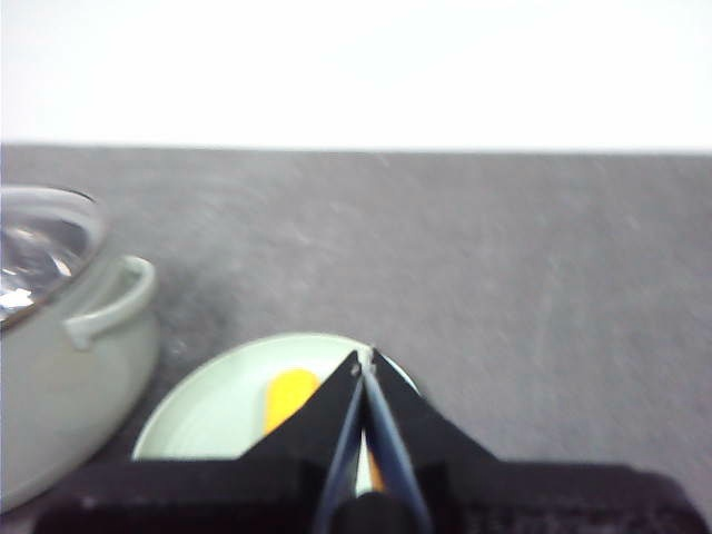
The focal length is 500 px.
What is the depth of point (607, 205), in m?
0.62
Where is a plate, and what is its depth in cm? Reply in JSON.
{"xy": [201, 411], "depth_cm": 38.7}
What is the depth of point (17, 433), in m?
0.30
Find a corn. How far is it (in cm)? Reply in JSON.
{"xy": [293, 395], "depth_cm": 35.2}
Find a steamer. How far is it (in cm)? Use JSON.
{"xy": [57, 367], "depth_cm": 30.8}
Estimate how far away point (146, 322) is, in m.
0.39
